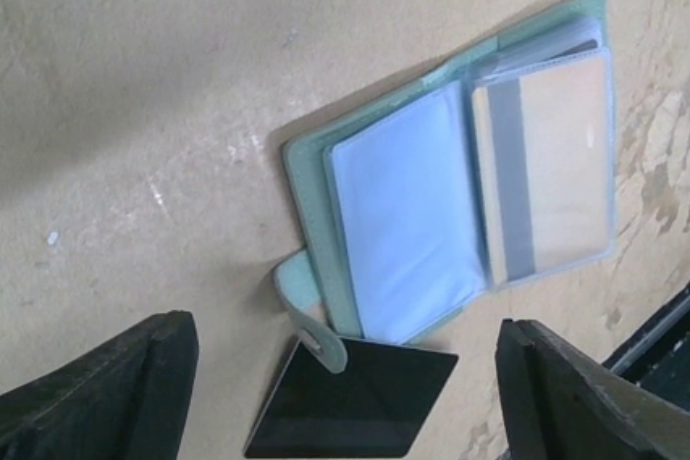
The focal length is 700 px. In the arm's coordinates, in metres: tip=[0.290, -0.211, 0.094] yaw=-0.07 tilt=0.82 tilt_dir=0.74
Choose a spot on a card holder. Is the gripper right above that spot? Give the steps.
Card holder: at (446, 202)
Going straight down, the gripper lands at: (191, 229)
Error right in the image: about 0.098 m
Error up in the image: about -0.005 m (measured in the arm's xy plane; from this camera angle, the point appears above the landing spot)
Image right, in the arm's axes = (cos(yaw), sin(yaw)) = (cos(-0.07), sin(-0.07)) = (0.998, -0.070)
Image up, in the arm's axes = (-sin(yaw), cos(yaw)) = (0.070, 0.998)
Move = error right * image right + error up * image up = 0.098 * (0.998, -0.070) + (-0.005) * (0.070, 0.998) = (0.097, -0.012) m
New position = tip + move = (0.290, -0.211) + (0.097, -0.012) = (0.387, -0.223) m
Length of the move = sqrt(0.097^2 + (-0.012)^2) = 0.098 m
Lined up (within 0.02 m)? 0.098 >= 0.02, so no
